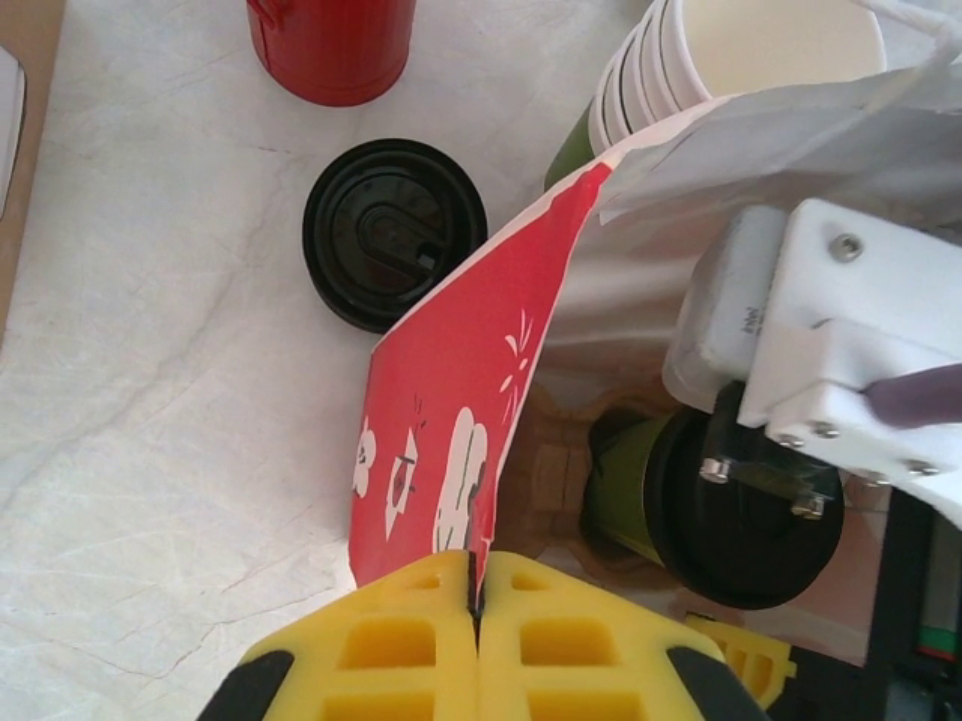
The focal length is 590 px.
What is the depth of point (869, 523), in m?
0.247
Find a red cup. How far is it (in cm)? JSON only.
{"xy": [332, 45], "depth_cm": 29.0}
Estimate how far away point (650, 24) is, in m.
0.216
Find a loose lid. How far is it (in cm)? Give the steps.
Location: (394, 232)
Opposite edges: (315, 285), (452, 162)
Size in pixels = √((452 − 315)² + (285 − 162)²) = 184 px
Physical size ≈ 8.9 cm
Distance = focal length × physical size / size in pixels = 590 × 8.9 / 184 = 28.5 cm
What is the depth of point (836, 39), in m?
0.223
